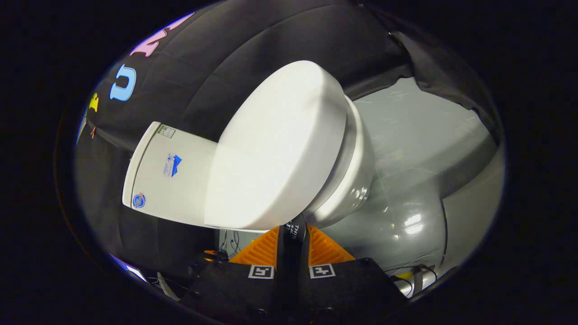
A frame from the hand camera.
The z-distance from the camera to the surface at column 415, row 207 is 26 centimetres.
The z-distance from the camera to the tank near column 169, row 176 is 35 centimetres.
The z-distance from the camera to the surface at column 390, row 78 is 43 centimetres.
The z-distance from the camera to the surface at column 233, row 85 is 53 centimetres.
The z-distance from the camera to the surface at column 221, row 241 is 105 centimetres.
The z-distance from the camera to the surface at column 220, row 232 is 110 centimetres.
